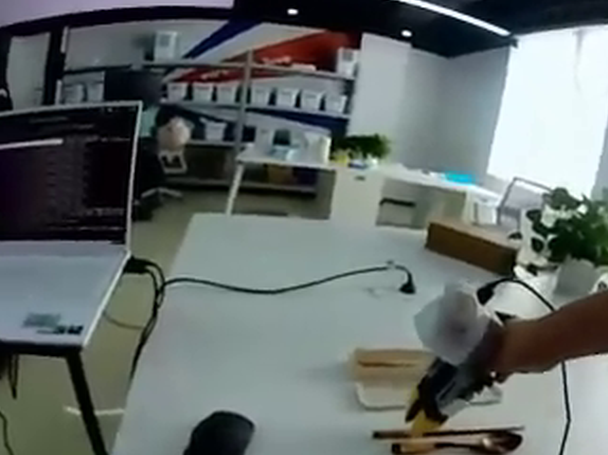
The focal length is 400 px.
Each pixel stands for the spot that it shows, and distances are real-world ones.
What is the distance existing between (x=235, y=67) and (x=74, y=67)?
2711 millimetres

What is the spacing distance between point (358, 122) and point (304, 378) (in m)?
5.39

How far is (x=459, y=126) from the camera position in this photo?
16.779ft

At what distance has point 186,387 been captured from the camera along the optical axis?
0.49 metres

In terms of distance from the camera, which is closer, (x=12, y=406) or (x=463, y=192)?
(x=12, y=406)

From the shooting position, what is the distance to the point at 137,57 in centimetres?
556.2

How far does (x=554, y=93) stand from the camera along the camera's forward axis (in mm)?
3298

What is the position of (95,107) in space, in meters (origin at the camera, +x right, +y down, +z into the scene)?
(-0.337, -0.210, 0.572)

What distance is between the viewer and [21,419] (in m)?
1.30

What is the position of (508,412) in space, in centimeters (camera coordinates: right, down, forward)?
(30.5, 26.6, 49.3)

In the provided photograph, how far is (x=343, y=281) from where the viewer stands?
912 millimetres

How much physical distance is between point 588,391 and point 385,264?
0.62 meters

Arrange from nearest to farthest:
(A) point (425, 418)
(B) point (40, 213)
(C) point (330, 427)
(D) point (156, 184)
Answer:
1. (A) point (425, 418)
2. (C) point (330, 427)
3. (B) point (40, 213)
4. (D) point (156, 184)

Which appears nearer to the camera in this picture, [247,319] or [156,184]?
[247,319]

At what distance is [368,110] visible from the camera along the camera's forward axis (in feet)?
18.29

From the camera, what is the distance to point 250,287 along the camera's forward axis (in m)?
0.83

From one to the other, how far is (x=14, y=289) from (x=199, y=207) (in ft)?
14.35

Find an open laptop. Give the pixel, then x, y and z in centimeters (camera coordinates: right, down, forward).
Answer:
(42, 218), at (-43.6, -3.9, 57.0)
